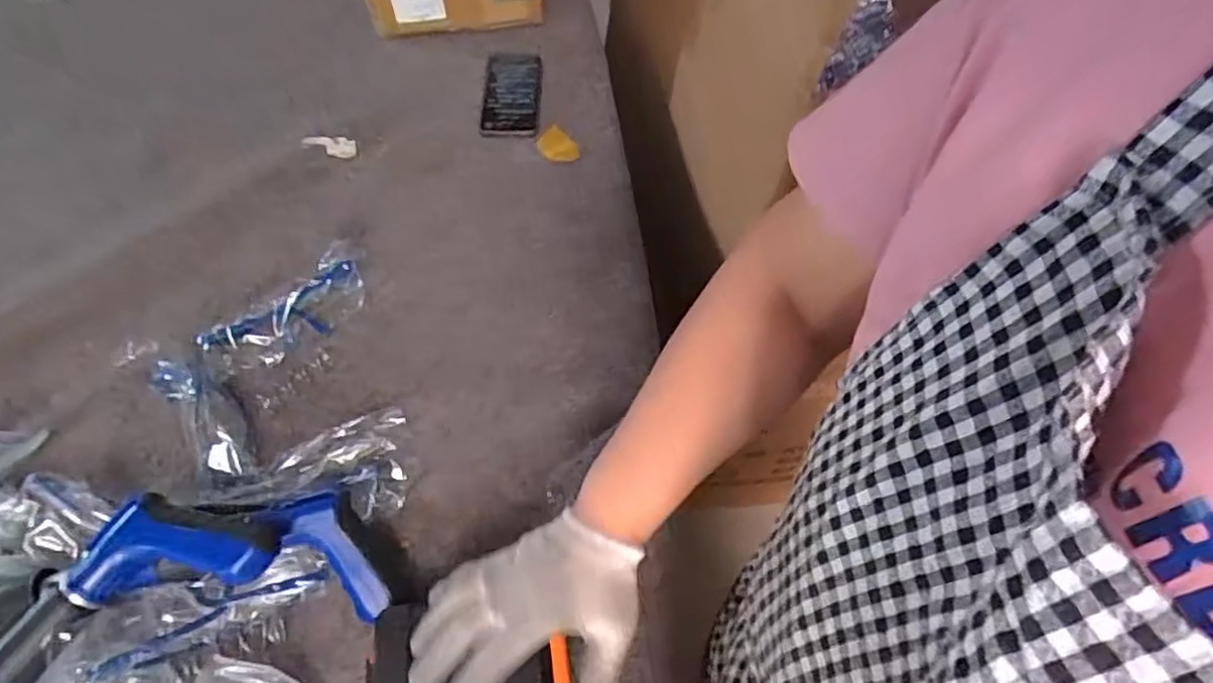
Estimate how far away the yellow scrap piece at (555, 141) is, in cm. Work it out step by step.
Edges: (544, 129), (575, 160)
Actual size ≈ 5.7 cm
Size in pixels = sqrt((575 - 544)^2 + (160 - 129)^2) = 44 px
Focal length ≈ 660 px
Depth = focal length * actual size / size in pixels = 660 * 5.7 / 44 = 85.5 cm
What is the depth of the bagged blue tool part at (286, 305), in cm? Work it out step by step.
Edges: (204, 350), (355, 249)
Actual size ≈ 18.6 cm
Size in pixels = sqrt((355 - 204)^2 + (350 - 249)^2) = 182 px
Depth = focal length * actual size / size in pixels = 660 * 18.6 / 182 = 67.5 cm
